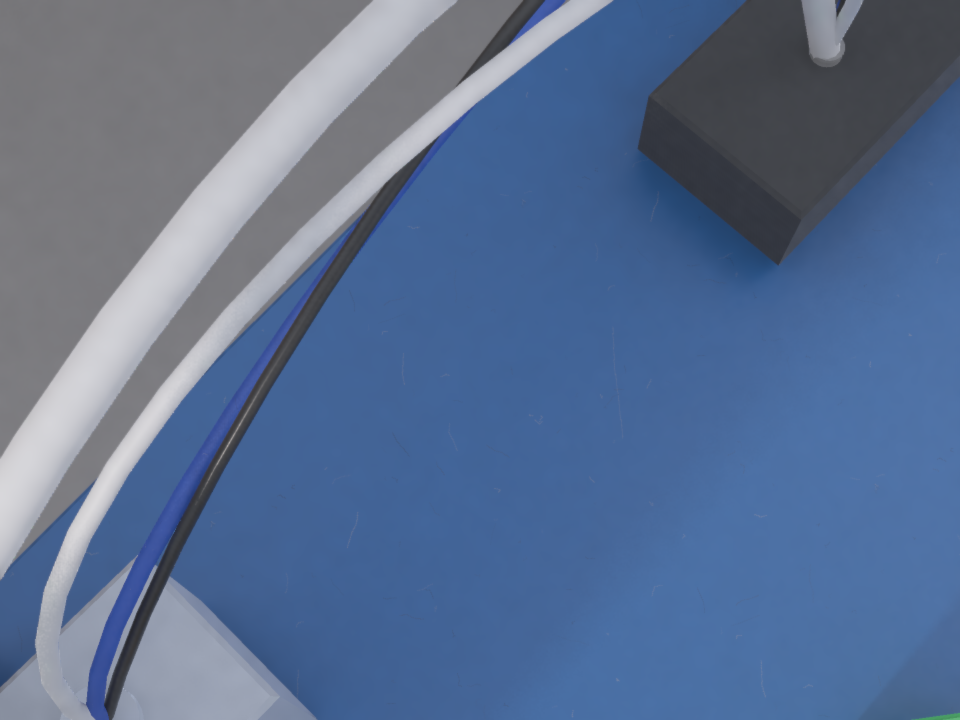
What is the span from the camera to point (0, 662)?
0.544 meters

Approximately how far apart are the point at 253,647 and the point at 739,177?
26.4 cm

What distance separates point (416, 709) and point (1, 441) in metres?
1.002

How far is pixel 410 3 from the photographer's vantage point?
0.988 ft

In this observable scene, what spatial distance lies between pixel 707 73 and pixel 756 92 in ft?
0.069

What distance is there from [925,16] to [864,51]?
0.031 metres

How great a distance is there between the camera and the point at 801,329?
23.00 inches

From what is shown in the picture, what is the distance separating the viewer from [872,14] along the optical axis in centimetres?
57.3

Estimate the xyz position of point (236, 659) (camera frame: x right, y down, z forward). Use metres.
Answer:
(-0.076, 0.094, 0.441)

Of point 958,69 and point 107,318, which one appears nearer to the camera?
point 107,318

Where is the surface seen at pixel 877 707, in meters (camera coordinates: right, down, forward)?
(0.151, 0.132, 0.536)

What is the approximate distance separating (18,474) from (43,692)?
0.196 meters

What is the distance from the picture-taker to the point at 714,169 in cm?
57.0

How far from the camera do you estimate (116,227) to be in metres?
1.499

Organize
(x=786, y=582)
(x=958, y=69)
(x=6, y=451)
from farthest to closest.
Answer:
(x=958, y=69) → (x=786, y=582) → (x=6, y=451)

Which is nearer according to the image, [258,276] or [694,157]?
[258,276]

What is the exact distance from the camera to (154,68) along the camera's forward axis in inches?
61.40

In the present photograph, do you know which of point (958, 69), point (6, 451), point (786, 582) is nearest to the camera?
point (6, 451)

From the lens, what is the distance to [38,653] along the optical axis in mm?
371

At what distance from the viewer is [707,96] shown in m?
0.562

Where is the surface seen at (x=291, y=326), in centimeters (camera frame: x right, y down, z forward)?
(-4.7, -0.8, 35.2)

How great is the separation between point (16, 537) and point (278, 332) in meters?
0.112

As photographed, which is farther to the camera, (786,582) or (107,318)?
(786,582)
